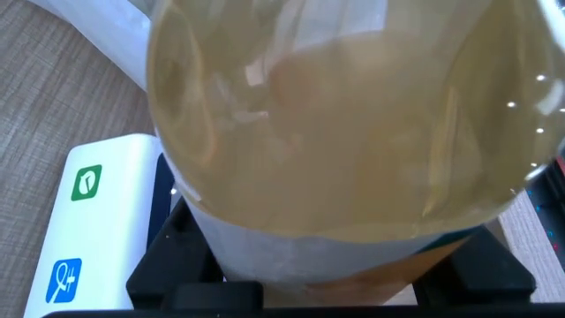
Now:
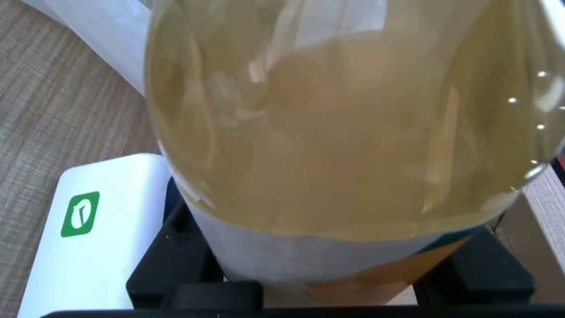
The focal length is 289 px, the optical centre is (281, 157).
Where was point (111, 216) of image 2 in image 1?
[112, 184]
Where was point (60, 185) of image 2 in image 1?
[69, 160]
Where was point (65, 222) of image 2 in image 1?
[74, 188]
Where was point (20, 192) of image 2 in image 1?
[37, 164]
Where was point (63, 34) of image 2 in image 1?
[67, 31]
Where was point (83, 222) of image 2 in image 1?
[89, 188]
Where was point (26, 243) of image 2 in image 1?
[43, 206]
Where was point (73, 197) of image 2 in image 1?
[80, 169]
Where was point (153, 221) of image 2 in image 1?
[146, 188]
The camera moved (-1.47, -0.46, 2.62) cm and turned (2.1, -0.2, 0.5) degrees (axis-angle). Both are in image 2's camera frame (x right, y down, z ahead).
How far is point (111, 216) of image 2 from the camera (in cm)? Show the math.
Same point in image 1: (112, 184)
Lens distortion: small
With the camera's turn undone = (112, 184) rotated by (-2.1, 0.2, -0.5) degrees = (113, 196)
Parallax in y = 196 − 216 = -20 px
Pixels from centre = 196 − 157 = 39 px
Depth = (focal length × move down − pixels from centre × move ahead) ÷ parallax = (289 × (-0.46) − 39 × 2.62) ÷ (-20) = (-132.94 − 102.18) ÷ (-20) = -235.12 ÷ (-20) = 11.8 cm
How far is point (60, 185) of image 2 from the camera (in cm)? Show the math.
Same point in image 1: (69, 160)
Lens distortion: small
With the camera's turn undone = (69, 160) rotated by (-2.1, 0.2, -0.5) degrees = (70, 172)
Parallax in y = 172 − 185 = -13 px
Pixels from centre = 172 − 157 = 15 px
Depth = (focal length × move down − pixels from centre × move ahead) ÷ parallax = (289 × (-0.46) − 15 × 2.62) ÷ (-13) = (-132.94 − 39.3) ÷ (-13) = -172.24 ÷ (-13) = 13.2 cm
